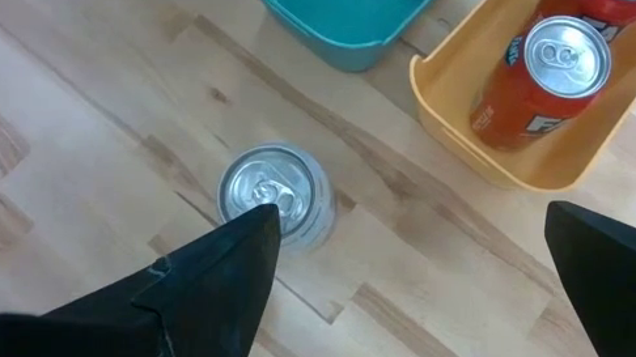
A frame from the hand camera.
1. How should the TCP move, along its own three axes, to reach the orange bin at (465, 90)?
62 millimetres to the right, 26 millimetres down, 281 millimetres forward
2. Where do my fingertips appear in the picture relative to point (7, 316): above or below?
above
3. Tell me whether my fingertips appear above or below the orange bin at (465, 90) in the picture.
below
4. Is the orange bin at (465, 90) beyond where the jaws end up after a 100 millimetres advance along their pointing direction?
yes
